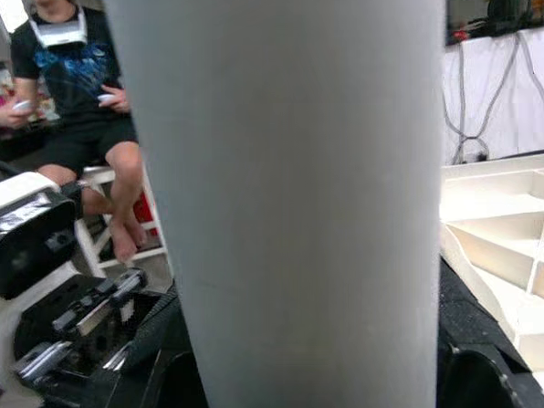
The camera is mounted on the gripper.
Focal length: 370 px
What distance separates the point at <467, 346> from the camera, in centimetres?
Answer:
6.1 cm.
What distance separates the point at <521, 218> from the camera, in centimetres?
Answer:
32.5 cm.
What distance separates the point at <215, 79> from the camera, in centimetres?
Answer:
4.5 cm.
What distance separates the point at <57, 238> from the camera, in centimetres?
Answer:
16.7 cm.
What distance separates the point at <35, 319> from the camera, in centimetres?
Answer:
16.6 cm.
What distance separates the point at <130, 297> from the camera, in centimetres?
Answer:
18.7 cm.
